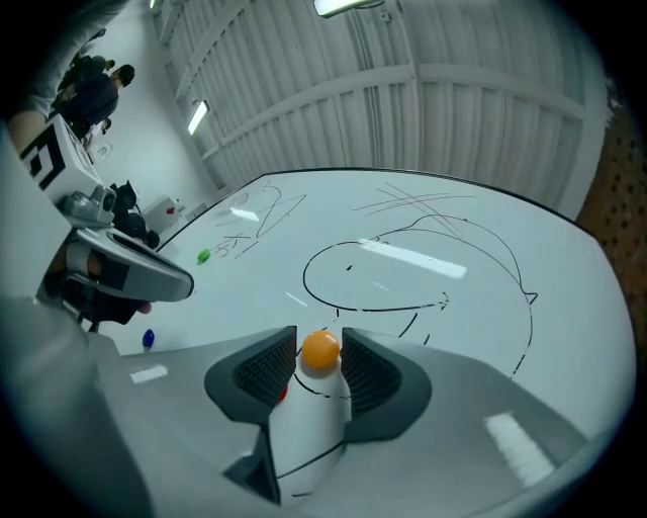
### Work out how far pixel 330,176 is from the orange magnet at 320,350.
0.417m

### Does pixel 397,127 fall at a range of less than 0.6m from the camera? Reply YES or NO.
NO

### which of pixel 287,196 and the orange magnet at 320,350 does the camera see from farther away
pixel 287,196

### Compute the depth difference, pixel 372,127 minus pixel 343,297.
0.994m

